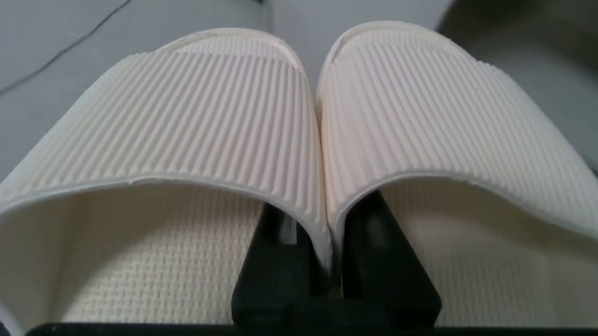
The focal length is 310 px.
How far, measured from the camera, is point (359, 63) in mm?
132

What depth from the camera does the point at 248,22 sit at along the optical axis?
2.986ft

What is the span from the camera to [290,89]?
0.403ft

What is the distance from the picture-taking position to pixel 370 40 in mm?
158

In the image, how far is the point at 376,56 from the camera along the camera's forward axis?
133mm
